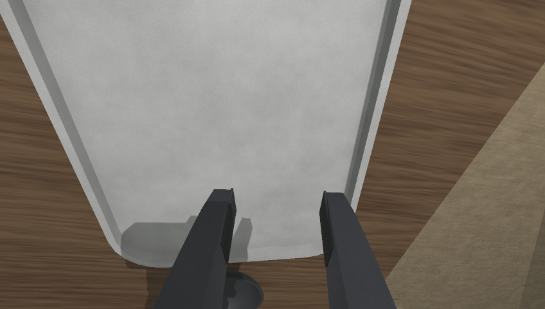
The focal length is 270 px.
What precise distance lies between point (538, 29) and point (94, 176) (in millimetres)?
341

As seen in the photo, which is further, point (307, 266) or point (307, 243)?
point (307, 266)

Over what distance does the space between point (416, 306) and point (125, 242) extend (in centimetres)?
212.4

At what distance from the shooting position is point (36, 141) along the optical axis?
19.5 centimetres

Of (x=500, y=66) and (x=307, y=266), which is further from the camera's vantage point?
(x=307, y=266)

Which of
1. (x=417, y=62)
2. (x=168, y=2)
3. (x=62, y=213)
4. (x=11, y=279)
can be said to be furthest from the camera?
(x=11, y=279)

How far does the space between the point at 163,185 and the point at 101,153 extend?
0.051m

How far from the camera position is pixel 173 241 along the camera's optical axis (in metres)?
0.261

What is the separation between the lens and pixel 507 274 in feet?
5.552

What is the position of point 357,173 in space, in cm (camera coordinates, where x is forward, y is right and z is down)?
(22.6, 7.1, 1.6)

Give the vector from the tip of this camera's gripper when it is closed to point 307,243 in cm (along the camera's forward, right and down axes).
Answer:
(16.6, 3.4, 7.4)

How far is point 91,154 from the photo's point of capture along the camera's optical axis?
0.661ft

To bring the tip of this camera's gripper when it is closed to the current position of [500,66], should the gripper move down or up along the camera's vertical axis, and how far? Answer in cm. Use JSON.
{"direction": "up", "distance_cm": 8.5}

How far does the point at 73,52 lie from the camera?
16.3 centimetres

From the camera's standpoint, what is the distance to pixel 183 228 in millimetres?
254

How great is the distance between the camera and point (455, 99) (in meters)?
0.210

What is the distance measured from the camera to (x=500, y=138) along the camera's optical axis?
108.9 centimetres

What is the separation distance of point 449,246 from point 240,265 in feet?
5.216

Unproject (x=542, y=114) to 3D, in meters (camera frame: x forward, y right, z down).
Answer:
(1.043, 1.052, -0.157)

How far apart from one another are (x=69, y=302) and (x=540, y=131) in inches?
61.59

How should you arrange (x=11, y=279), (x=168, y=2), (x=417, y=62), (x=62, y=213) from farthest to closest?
(x=11, y=279) > (x=62, y=213) > (x=417, y=62) > (x=168, y=2)

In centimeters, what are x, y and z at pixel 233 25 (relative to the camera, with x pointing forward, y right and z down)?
(16.3, -2.4, -7.8)

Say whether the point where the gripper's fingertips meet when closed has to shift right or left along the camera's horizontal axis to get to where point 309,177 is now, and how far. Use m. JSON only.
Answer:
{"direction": "right", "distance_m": 0.030}

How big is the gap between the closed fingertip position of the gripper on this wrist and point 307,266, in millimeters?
226

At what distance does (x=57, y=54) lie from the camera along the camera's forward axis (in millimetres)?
162

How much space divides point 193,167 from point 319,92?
0.375 feet

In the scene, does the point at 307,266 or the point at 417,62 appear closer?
the point at 417,62
